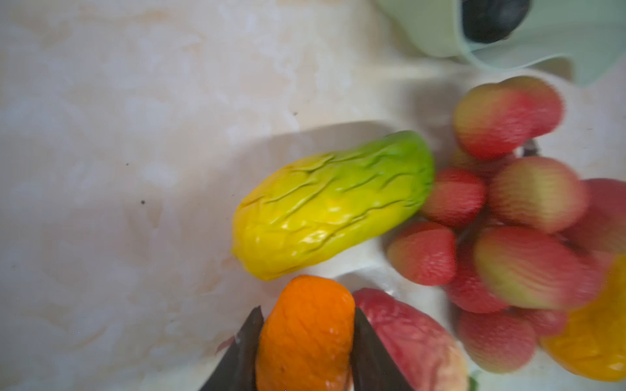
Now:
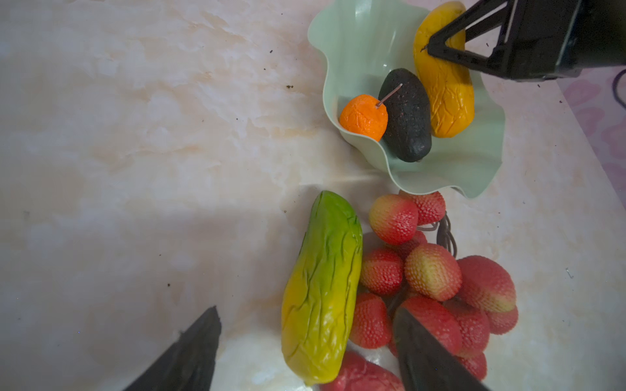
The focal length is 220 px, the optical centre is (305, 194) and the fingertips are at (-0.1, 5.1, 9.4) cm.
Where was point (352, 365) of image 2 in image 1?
[379, 306]
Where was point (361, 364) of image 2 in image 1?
[391, 305]
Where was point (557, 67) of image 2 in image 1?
out of view
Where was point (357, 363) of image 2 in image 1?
[386, 303]
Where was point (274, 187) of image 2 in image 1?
[280, 79]
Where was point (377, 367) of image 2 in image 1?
[413, 310]
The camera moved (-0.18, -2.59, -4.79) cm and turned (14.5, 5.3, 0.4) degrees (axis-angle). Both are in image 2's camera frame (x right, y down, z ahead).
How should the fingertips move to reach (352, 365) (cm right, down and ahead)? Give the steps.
Match in image 1: (379, 306)
Lens distortion: small, but non-square pixels can throw off triangulation
Depth ≈ 15.4 cm
Right of the camera ≈ 3.3 cm
Down from the camera ≈ 11.2 cm
From the fingertips = (right, down, depth) - fingertips = (3.3, 11.2, 15.4) - (-0.1, 5.1, 9.4) = (3.4, 6.1, 6.0) cm
Between the fingers? no
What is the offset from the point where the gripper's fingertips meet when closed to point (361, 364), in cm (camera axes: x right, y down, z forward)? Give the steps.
Match in image 1: (391, 305)
Lens distortion: small
Without the rotation = (391, 305) rotated by (-14.5, -5.3, -0.4) degrees = (383, 380)
Parallax in x = 383 - 361 = 22 px
Pixels from centre = 383 - 305 = 78 px
Depth = (focal length × move right - pixels from centre × move ahead) / parallax = (220 × (-0.18) - 78 × (-4.79)) / 22 = (-39.6 - (-373.62)) / 22 = 334.02 / 22 = 15.2 cm
Right of the camera ≈ 3.9 cm
Down from the camera ≈ 11.0 cm
From the fingertips = (right, down, depth) - fingertips = (3.9, 11.0, 15.2) - (-0.1, 5.1, 9.4) = (4.0, 5.9, 5.8) cm
Between the fingers? no
